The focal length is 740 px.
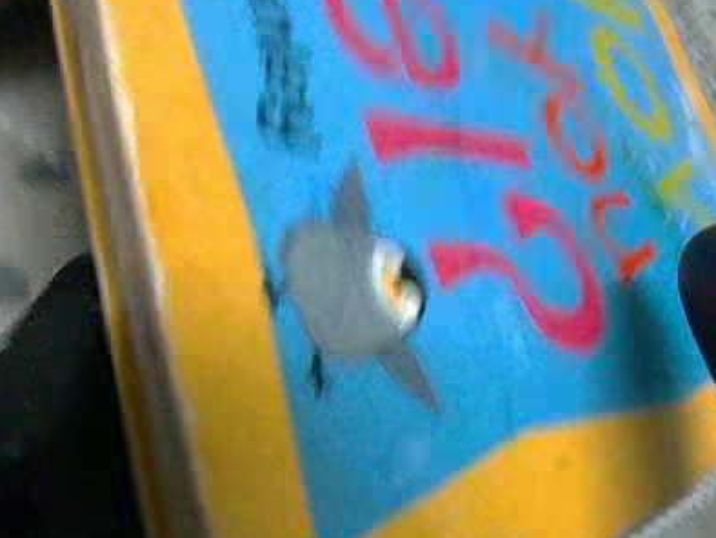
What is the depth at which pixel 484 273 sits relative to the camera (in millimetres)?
91

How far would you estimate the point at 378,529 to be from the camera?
6.9 cm

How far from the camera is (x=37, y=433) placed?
6.4 cm

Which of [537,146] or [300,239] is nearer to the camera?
[300,239]

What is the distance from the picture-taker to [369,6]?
95 mm

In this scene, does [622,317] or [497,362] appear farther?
[622,317]

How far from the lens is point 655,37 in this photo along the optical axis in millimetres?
186

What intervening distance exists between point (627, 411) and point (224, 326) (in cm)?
6.2

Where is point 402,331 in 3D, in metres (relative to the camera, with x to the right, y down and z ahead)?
(0.005, 0.006, 0.078)

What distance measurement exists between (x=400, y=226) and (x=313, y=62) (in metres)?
0.02

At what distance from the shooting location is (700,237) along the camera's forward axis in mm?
95

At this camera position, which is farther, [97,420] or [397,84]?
[397,84]

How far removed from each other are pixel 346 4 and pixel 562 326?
5.1cm

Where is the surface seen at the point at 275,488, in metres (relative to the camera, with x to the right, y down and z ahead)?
(-0.007, 0.018, 0.065)

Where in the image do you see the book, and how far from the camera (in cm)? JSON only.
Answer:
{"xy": [402, 191], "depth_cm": 8.5}

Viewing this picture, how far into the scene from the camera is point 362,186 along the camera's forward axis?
3.21 inches

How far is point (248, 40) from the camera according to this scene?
78 millimetres

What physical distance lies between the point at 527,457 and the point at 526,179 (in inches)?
1.60
